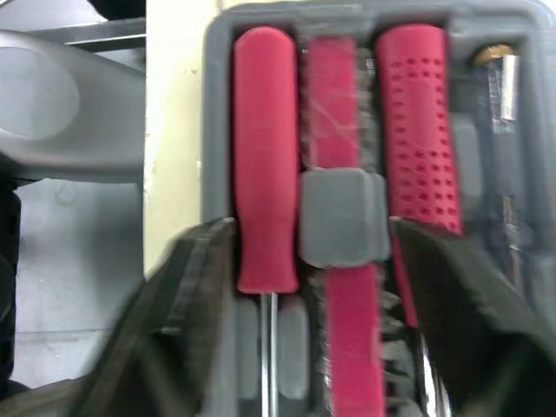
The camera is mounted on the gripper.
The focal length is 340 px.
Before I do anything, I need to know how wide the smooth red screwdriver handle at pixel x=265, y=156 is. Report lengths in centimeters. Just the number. 2.2
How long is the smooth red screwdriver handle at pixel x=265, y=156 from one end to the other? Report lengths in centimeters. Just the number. 8.7
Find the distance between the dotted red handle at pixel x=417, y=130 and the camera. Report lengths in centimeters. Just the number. 11.1
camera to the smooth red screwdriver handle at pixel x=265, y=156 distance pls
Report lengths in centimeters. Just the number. 11.2
